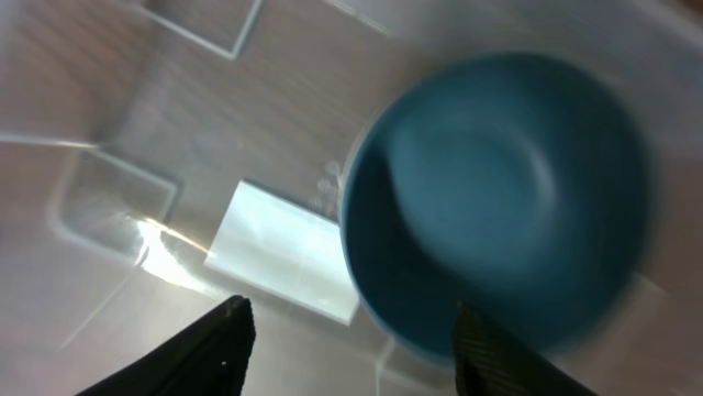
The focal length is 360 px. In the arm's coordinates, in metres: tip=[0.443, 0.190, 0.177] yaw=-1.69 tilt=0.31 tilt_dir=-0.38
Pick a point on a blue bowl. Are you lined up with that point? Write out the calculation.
Blue bowl: at (497, 199)
Spot straight below the gripper: (329, 211)
Offset right in the picture: about 0.113 m
Offset up in the picture: about 0.016 m
Picture right, in the arm's axes = (cos(yaw), sin(yaw)) = (cos(-1.69), sin(-1.69)) = (-0.119, -0.993)
Picture up, in the arm's axes = (-sin(yaw), cos(yaw)) = (0.993, -0.119)
Move = offset right * picture right + offset up * picture up = 0.113 * (-0.119, -0.993) + 0.016 * (0.993, -0.119) = (0.002, -0.114) m
Goal = tip + move = (0.443, 0.190) + (0.002, -0.114) = (0.445, 0.076) m
Length of the move = sqrt(0.002^2 + (-0.114)^2) = 0.114 m
Lined up (within 0.02 m)? 0.114 >= 0.02, so no
